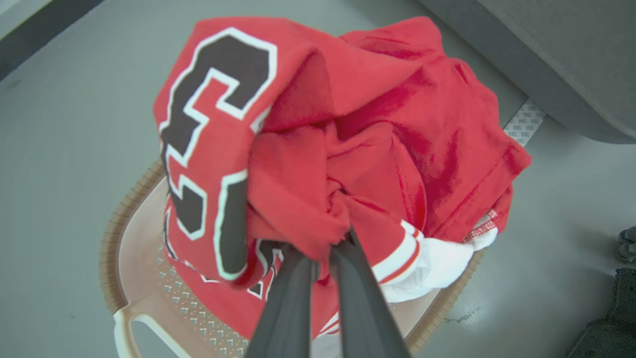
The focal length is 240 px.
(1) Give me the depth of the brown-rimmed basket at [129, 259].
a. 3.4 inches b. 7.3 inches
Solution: b.
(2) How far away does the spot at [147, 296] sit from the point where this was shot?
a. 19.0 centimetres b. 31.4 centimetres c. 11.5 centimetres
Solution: a.
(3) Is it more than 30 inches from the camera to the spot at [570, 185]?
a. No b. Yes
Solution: a.
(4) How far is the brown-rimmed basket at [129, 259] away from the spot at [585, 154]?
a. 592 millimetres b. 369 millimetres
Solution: a.
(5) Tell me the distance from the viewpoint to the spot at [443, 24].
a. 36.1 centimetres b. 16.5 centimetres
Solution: a.
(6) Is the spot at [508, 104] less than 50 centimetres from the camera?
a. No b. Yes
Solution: b.
